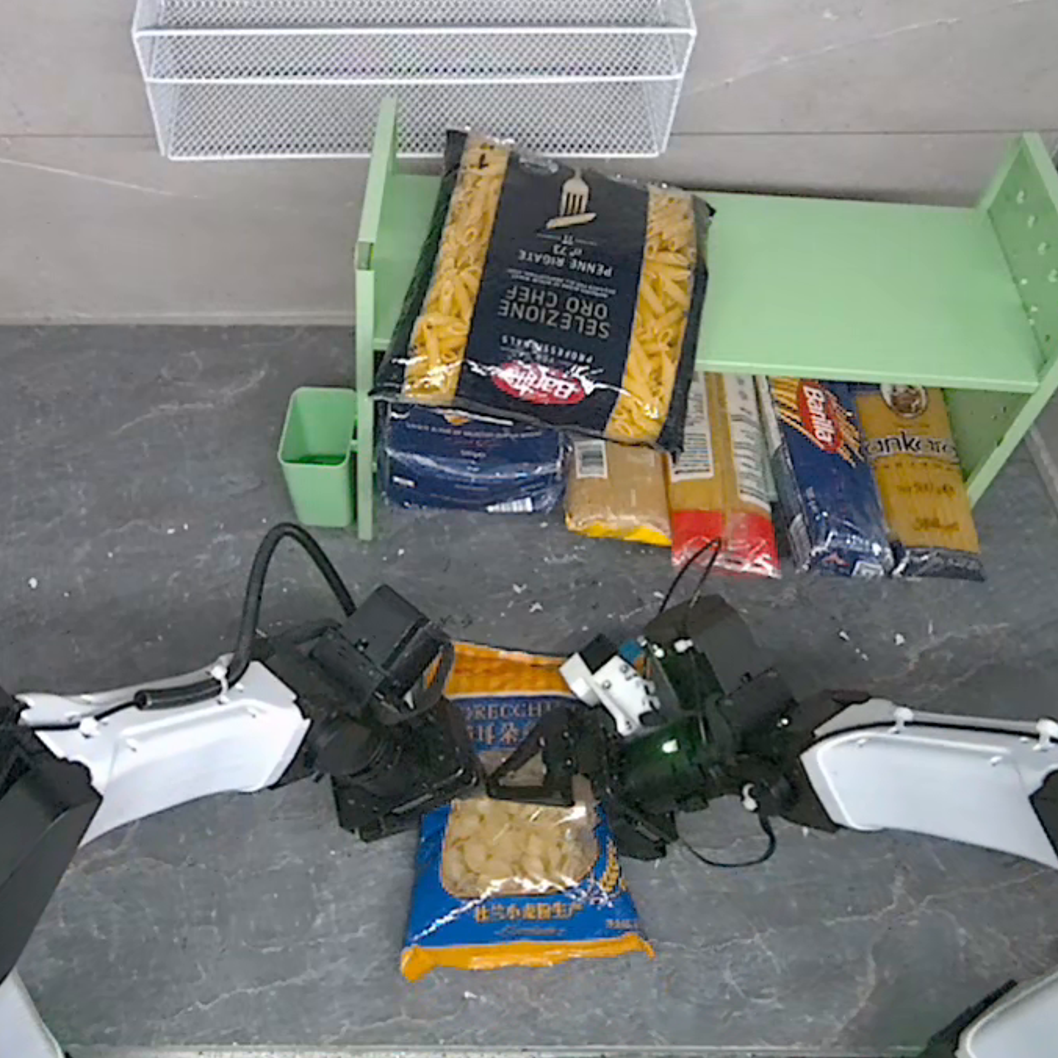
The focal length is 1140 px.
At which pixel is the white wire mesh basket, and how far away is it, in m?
(263, 77), 0.897 m
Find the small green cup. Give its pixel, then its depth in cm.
(316, 437), 108.9 cm
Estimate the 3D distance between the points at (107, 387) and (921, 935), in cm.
86.7
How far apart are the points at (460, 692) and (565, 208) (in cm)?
38.8
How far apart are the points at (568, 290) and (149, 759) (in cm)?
43.4
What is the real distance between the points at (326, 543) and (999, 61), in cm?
75.3
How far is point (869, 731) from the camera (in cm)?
63.7
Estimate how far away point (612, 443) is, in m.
0.797
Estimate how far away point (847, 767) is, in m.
0.637
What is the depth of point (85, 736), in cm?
51.3
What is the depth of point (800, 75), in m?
1.035
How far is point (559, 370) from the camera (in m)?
0.774
